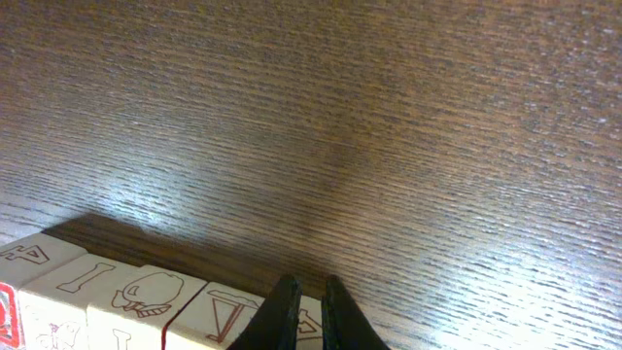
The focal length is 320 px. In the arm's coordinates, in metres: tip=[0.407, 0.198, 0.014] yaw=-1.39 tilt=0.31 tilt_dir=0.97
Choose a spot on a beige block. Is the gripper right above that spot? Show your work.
Beige block: pixel (56, 296)
Going straight down, the gripper lands at: (322, 255)
Offset right in the image ~ -0.093 m
Offset up in the image ~ -0.014 m
Image right, in the arm's axes = (cos(yaw), sin(yaw)) = (cos(-1.39), sin(-1.39)) = (0.180, -0.984)
Image up, in the arm's axes = (-sin(yaw), cos(yaw)) = (0.984, 0.180)
Move = offset right * image right + offset up * image up = -0.093 * (0.180, -0.984) + (-0.014) * (0.984, 0.180) = (-0.031, 0.089) m
New position = tip + move = (0.407, 0.198) + (-0.031, 0.089) = (0.376, 0.287) m
Length of the move = sqrt((-0.031)**2 + 0.089**2) = 0.094 m
Lined up (within 0.02 m)? 0.094 >= 0.02, so no
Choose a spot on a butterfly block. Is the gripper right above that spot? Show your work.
Butterfly block: pixel (132, 311)
Going straight down, the gripper lands at: (322, 255)
Offset right in the image ~ -0.062 m
Offset up in the image ~ -0.015 m
Image right, in the arm's axes = (cos(yaw), sin(yaw)) = (cos(-1.39), sin(-1.39)) = (0.180, -0.984)
Image up, in the arm's axes = (-sin(yaw), cos(yaw)) = (0.984, 0.180)
Move = offset right * image right + offset up * image up = -0.062 * (0.180, -0.984) + (-0.015) * (0.984, 0.180) = (-0.026, 0.058) m
New position = tip + move = (0.407, 0.198) + (-0.026, 0.058) = (0.381, 0.256) m
Length of the move = sqrt((-0.026)**2 + 0.058**2) = 0.064 m
Lined up (within 0.02 m)? 0.064 >= 0.02, so no
